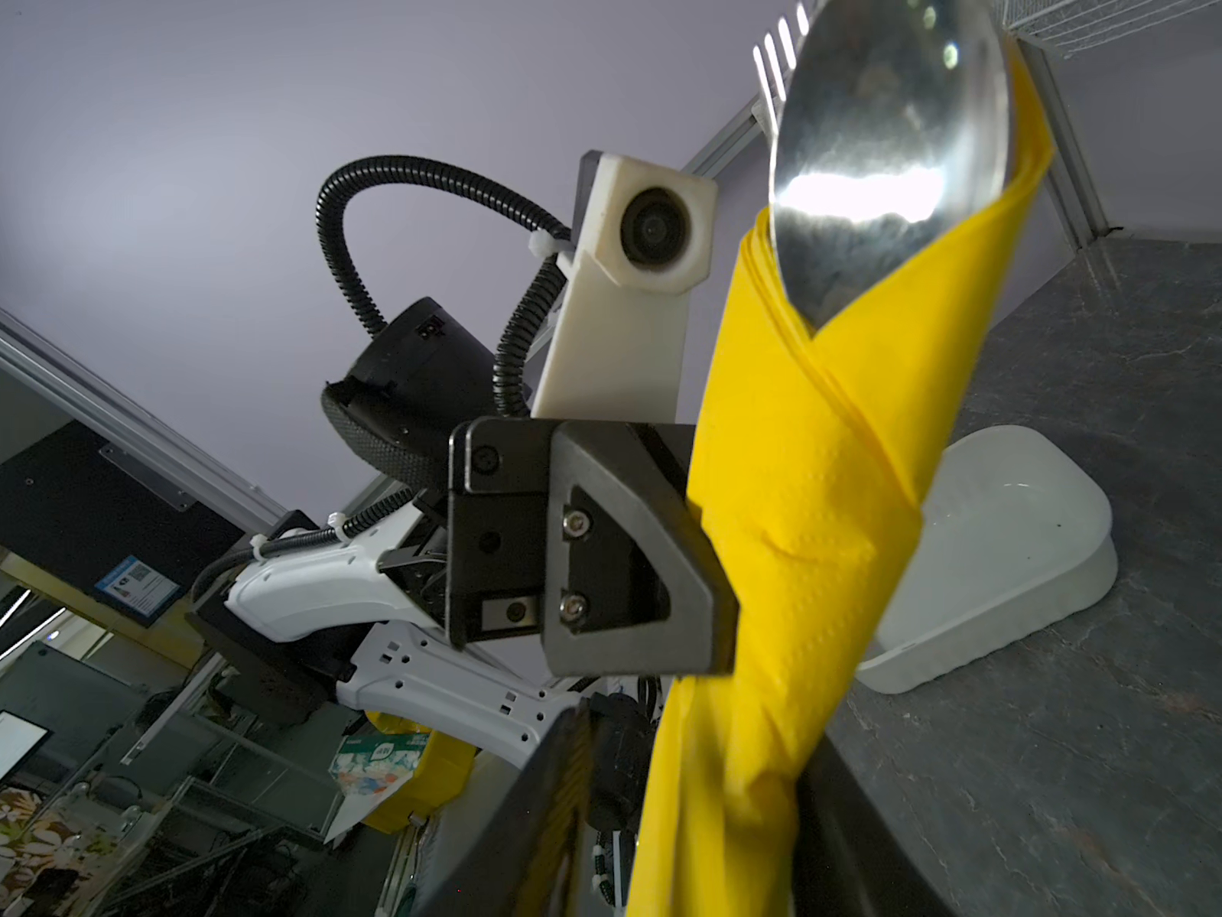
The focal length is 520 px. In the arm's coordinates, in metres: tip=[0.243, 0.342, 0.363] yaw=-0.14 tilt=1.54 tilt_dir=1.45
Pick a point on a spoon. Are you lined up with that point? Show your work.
Spoon: pixel (887, 158)
Where the gripper would land if lowered straight down: below the image
Gap right in the image ≈ 0.077 m
Gap up in the image ≈ 0.016 m
Image right, in the arm's axes = (cos(yaw), sin(yaw)) = (cos(-0.14), sin(-0.14)) = (0.990, -0.140)
Image up, in the arm's axes = (-sin(yaw), cos(yaw)) = (0.140, 0.990)
Move = gap right × image right + gap up × image up = 0.077 × (0.990, -0.140) + 0.016 × (0.140, 0.990) = (0.078, 0.005) m
New position = tip + move = (0.243, 0.342) + (0.078, 0.005) = (0.321, 0.347) m
Length of the move = √(0.078² + 0.005²) = 0.078 m
Lined up (within 0.02 m)? 0.078 ≥ 0.02, so no
